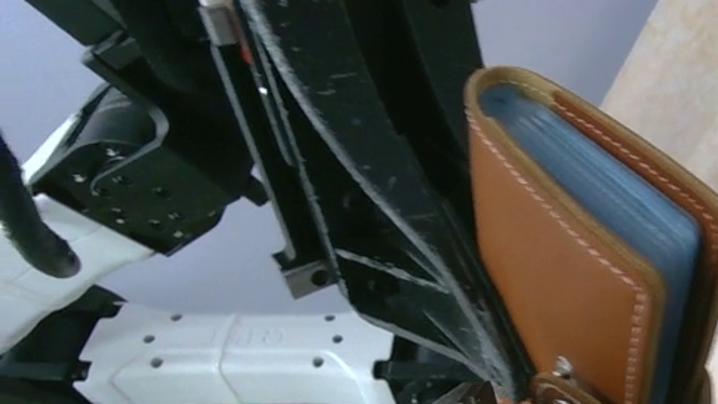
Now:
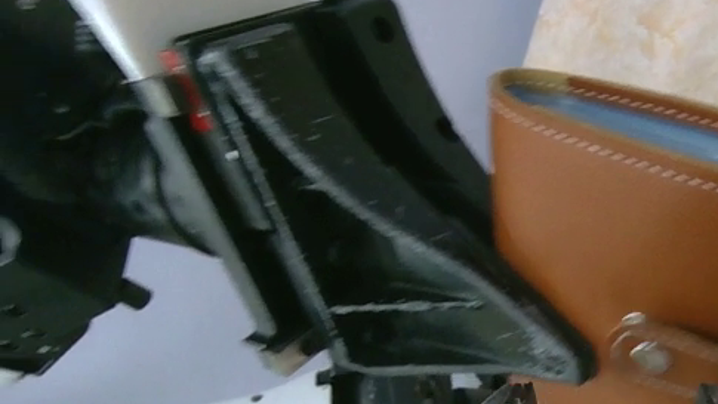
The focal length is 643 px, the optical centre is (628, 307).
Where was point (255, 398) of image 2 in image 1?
[328, 318]
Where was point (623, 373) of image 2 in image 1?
moved
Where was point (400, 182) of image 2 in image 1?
moved
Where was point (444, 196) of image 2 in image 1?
moved
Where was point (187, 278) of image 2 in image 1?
hidden
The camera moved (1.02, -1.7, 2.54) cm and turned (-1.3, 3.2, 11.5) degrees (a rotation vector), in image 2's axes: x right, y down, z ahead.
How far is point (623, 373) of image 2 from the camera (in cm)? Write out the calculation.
In image 1: it moved, so can't triangulate
Depth ~ 17.4 cm
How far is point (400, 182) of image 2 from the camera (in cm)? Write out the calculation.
In image 1: it moved, so can't triangulate
Depth ~ 17.5 cm
